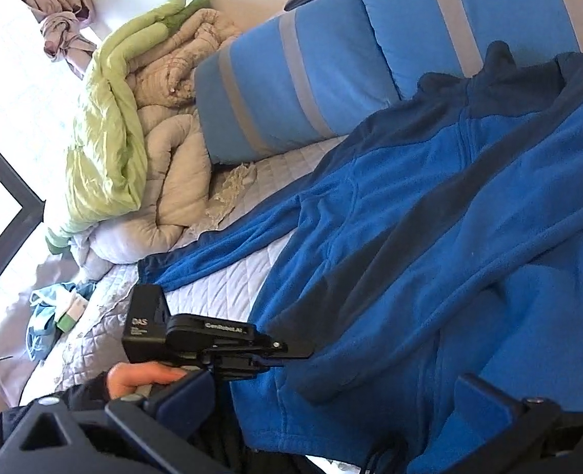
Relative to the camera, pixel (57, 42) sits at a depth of 137.9 centimeters.
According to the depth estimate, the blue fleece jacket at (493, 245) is 29.9 centimeters from the camera.
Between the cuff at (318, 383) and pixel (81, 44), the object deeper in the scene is pixel (81, 44).
